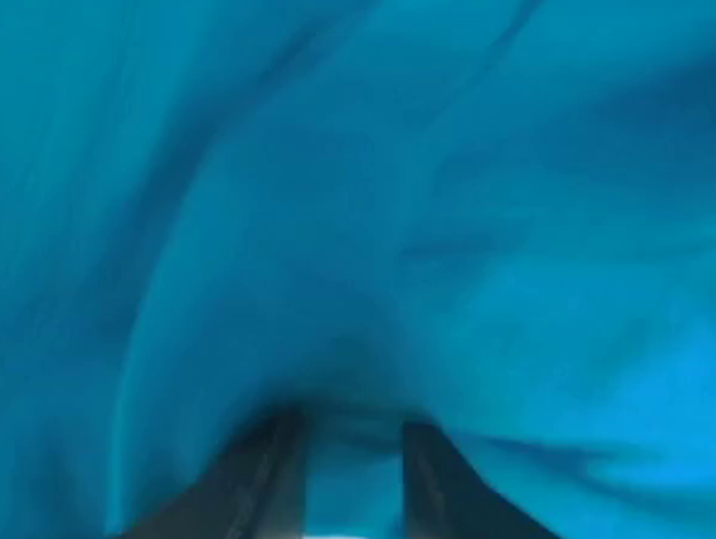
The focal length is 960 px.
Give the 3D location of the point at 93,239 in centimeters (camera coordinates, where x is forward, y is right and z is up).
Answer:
(12.5, -3.5, 0.4)

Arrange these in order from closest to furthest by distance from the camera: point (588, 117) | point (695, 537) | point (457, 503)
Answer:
point (457, 503) < point (588, 117) < point (695, 537)

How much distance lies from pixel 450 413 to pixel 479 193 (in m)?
0.038

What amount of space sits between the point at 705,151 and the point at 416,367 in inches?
1.93

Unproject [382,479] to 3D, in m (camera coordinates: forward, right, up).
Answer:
(0.153, 0.004, -0.034)

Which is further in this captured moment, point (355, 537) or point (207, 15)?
point (355, 537)

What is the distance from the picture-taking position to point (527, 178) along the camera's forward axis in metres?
0.123

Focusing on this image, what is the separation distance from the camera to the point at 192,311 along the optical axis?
0.421 ft

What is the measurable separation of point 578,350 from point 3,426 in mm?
86

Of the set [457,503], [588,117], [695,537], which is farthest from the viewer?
[695,537]

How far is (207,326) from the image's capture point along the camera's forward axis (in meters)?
0.130

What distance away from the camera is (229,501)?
98 mm

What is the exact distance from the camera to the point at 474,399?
14.2cm

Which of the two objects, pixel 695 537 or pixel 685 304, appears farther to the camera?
pixel 695 537

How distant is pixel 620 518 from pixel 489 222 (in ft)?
0.212

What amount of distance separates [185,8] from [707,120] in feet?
0.215

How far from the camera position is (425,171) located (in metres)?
0.121

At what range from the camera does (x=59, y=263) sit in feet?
0.414

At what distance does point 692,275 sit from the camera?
0.135 metres

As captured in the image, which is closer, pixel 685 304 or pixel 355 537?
pixel 685 304

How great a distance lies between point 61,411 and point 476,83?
76mm

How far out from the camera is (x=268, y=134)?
4.67 inches

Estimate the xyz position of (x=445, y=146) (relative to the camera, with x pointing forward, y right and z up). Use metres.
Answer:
(0.120, 0.011, 0.015)
